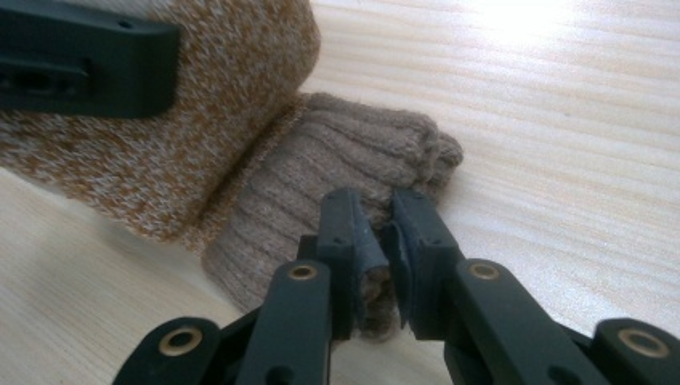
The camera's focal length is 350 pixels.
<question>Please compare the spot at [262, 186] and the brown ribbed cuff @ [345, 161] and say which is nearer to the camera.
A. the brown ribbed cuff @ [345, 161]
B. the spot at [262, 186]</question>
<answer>A</answer>
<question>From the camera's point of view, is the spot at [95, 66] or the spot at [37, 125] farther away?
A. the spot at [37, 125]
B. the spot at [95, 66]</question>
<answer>A</answer>
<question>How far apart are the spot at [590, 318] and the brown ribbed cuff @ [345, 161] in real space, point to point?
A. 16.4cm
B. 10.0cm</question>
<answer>B</answer>
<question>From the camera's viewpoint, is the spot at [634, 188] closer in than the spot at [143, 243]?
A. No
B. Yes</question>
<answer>B</answer>
